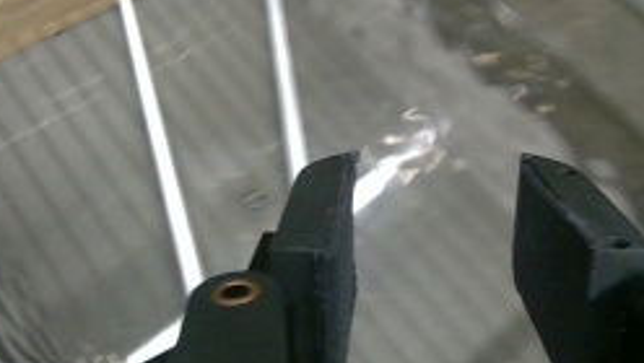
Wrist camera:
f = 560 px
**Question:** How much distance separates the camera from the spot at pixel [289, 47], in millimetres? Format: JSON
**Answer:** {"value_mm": 249}

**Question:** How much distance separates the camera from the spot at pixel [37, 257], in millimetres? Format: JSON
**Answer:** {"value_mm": 206}

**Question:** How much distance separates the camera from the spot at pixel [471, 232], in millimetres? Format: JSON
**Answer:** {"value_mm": 214}

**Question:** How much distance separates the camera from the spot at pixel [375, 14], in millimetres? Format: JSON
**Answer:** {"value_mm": 262}

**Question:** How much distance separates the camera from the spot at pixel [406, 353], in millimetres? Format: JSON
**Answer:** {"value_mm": 194}

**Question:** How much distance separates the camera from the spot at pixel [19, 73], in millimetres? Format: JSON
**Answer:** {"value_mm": 237}

